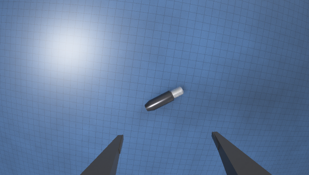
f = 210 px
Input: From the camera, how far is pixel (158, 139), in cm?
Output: 26.6 cm
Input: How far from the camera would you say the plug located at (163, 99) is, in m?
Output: 0.237 m
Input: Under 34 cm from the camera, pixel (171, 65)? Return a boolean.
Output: True
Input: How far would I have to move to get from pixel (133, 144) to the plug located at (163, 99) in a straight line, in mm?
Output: 77 mm
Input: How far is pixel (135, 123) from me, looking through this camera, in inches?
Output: 10.2 in
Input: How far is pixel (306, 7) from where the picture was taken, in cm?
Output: 22.4 cm
